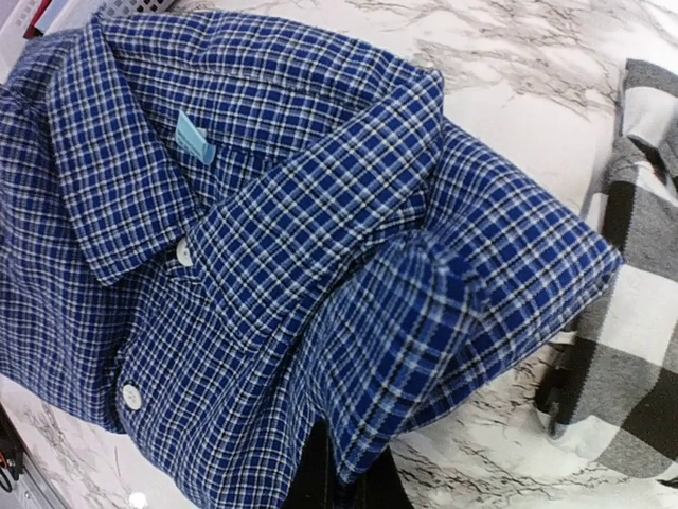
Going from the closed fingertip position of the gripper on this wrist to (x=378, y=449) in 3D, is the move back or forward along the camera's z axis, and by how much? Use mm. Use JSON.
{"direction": "back", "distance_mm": 28}

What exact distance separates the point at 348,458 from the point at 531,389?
0.134 m

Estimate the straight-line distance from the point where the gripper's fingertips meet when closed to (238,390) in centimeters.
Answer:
4.6

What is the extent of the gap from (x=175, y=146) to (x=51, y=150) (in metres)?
0.063

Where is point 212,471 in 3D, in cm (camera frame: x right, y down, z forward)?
(-4.8, 8.9, 12.4)

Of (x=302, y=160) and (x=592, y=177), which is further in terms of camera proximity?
(x=592, y=177)

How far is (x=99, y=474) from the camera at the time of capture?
23.4 centimetres

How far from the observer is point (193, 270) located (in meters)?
0.141

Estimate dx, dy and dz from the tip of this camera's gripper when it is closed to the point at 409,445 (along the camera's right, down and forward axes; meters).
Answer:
(0.041, 0.051, 0.077)

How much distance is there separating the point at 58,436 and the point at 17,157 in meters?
0.294

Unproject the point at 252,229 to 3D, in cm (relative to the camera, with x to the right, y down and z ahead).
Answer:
(-2.6, -0.7, 12.0)

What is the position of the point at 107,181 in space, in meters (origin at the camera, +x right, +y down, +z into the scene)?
(-0.091, -0.028, 0.128)

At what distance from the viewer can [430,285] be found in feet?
0.206

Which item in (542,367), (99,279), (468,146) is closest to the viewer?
(468,146)

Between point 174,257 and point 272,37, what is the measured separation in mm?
98

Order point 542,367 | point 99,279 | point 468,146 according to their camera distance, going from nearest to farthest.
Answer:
1. point 468,146
2. point 99,279
3. point 542,367

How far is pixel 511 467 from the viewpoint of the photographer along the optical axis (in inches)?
5.98

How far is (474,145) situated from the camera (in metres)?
0.110

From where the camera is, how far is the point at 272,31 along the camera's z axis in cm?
12.3

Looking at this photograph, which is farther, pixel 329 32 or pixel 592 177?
pixel 592 177

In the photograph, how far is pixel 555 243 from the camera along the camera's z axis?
0.275 ft

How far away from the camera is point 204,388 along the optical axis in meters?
0.132

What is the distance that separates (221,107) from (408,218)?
82 millimetres

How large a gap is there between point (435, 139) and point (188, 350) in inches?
4.83

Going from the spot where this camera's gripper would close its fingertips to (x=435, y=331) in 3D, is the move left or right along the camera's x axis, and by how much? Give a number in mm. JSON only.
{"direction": "right", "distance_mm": 17}

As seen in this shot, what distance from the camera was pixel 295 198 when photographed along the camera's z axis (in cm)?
11.5

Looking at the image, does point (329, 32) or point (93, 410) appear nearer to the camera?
point (329, 32)
